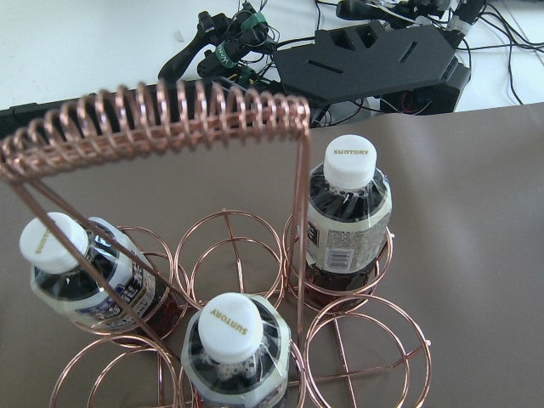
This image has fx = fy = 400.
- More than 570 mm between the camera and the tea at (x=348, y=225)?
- No.
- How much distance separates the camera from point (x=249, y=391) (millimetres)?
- ~212 mm.
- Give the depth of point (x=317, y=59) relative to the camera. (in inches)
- ~21.5 in.
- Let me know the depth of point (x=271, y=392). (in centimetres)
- ~22.2 cm.
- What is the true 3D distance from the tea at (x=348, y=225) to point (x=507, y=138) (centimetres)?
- ~35.7 cm.
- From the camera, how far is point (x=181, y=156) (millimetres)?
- ~500 mm.
